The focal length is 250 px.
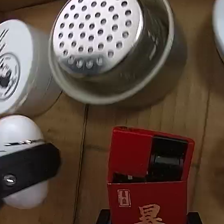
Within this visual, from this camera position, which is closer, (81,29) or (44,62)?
(81,29)

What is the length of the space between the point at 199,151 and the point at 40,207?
0.382 feet

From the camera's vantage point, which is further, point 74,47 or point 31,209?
point 31,209

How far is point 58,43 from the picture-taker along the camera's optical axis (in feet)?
0.326

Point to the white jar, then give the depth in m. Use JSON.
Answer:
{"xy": [9, 69], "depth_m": 0.131}

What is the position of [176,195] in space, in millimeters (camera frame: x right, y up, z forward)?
(25, -32, 91)

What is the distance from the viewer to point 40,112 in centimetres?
15.8

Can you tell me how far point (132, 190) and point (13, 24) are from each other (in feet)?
0.370

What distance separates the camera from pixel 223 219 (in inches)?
4.27

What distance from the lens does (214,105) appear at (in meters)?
0.115

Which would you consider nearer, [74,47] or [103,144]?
[74,47]

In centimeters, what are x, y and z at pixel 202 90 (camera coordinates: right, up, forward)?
(4.4, 1.1, 11.8)

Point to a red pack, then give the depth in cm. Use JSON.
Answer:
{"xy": [148, 203], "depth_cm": 9.3}

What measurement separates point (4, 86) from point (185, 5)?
10.8 cm

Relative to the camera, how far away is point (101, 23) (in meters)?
0.091

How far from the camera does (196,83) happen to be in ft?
0.393

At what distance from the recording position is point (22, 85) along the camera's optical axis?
126 mm

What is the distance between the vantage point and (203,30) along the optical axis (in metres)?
0.119
